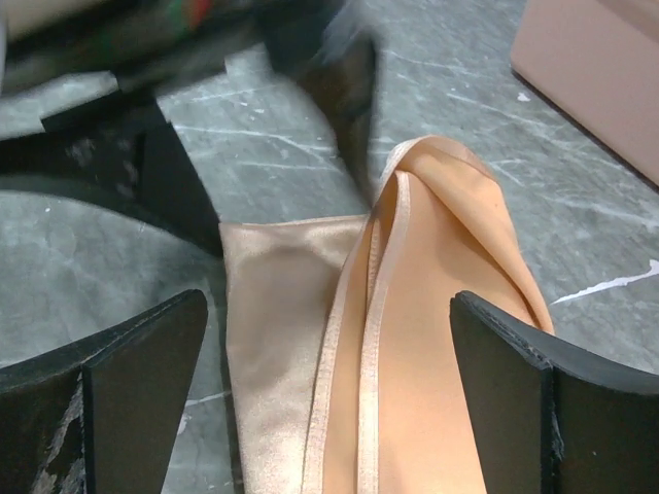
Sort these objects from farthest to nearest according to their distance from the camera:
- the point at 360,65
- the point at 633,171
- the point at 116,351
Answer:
the point at 633,171 > the point at 360,65 > the point at 116,351

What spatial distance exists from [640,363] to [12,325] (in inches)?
11.91

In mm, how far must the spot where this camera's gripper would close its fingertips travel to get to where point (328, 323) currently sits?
58

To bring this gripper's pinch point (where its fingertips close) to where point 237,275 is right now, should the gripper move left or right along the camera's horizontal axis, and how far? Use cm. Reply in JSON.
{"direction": "left", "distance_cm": 4.3}

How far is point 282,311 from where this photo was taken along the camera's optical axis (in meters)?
0.21

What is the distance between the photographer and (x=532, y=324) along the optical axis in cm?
21.5

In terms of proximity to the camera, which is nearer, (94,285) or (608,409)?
(608,409)

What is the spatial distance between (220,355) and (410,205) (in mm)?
117

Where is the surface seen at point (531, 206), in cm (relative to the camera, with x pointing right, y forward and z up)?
(13.3, 28.8, 2.7)

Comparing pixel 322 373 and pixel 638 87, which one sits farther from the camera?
pixel 638 87

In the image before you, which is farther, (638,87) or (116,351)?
(638,87)

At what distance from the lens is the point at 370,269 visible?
0.22 meters

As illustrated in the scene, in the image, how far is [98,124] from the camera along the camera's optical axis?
168 millimetres

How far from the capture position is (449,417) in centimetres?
19.0

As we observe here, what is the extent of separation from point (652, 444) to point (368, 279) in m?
0.17

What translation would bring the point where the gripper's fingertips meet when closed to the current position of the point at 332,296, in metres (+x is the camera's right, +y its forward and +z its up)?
(0.002, 0.066, -0.006)

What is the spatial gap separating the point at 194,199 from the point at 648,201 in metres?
0.30

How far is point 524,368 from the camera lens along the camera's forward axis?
8.7 centimetres

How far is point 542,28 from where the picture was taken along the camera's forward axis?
0.34 metres

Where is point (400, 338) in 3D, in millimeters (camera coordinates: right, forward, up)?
(33, 209, -43)

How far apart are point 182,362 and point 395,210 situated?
0.429 ft

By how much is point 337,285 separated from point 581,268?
151 millimetres

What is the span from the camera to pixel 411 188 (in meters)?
0.23

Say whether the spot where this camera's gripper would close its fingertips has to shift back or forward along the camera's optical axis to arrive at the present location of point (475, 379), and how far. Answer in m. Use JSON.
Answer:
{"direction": "back", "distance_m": 0.030}

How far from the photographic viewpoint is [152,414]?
110 millimetres

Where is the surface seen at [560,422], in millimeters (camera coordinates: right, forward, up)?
(38, 72, -29)

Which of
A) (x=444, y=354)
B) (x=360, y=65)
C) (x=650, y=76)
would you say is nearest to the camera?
(x=360, y=65)
